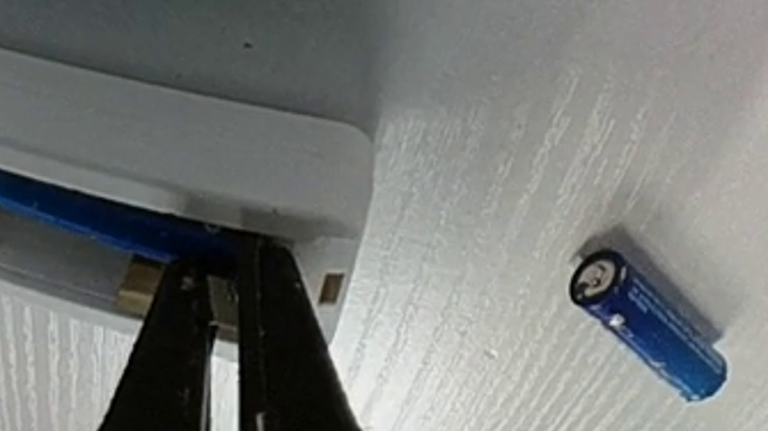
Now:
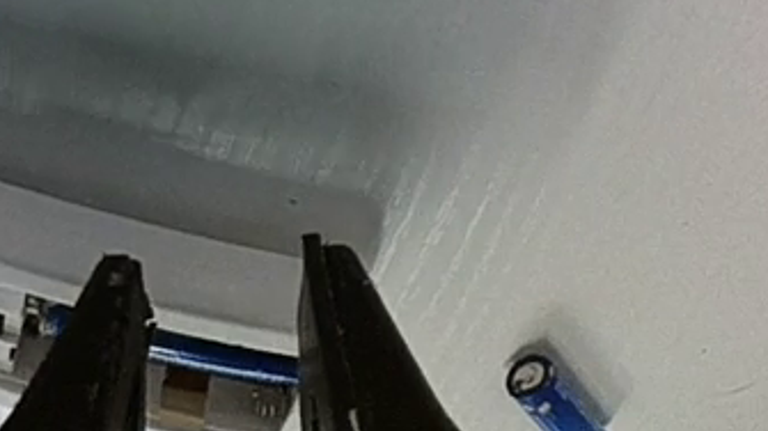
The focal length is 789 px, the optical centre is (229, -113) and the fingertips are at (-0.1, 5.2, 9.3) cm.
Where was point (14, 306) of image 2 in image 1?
out of view
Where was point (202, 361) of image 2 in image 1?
[150, 240]
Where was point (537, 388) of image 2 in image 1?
[605, 295]
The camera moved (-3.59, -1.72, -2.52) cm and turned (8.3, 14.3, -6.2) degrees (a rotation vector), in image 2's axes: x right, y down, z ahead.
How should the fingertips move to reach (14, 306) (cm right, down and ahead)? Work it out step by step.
Match in image 1: out of view, so can't triangulate
Depth ~ 10.6 cm
Right of the camera ~ -3.3 cm
Down from the camera ~ 6.4 cm
Offset = (right, down, depth) - fingertips = (-3.3, 6.4, 10.6) - (-0.1, 5.2, 9.3) = (-3.2, 1.2, 1.3) cm
Between the fingers? maybe
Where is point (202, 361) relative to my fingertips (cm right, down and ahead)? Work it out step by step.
Match in image 1: (150, 240)
Lens distortion: significant, but it mostly cancels in the depth
With the camera's turn undone = (150, 240) rotated by (-8.3, -14.3, 6.2) degrees = (-126, 395)
Shift in x = -126 - 202 = -328 px
Pixels from centre = -126 - 229 = -355 px
Depth = (focal length * move right - pixels from centre * move ahead) / shift = (789 * (-3.59) - (-355) * (-2.52)) / (-328) = (-2832.51 - 894.6) / (-328) = -3727.11 / (-328) = 11.4 cm
Right of the camera ~ -0.4 cm
Down from the camera ~ 7.8 cm
Offset = (right, down, depth) - fingertips = (-0.4, 7.8, 11.4) - (-0.1, 5.2, 9.3) = (-0.3, 2.6, 2.1) cm
Between the fingers? no
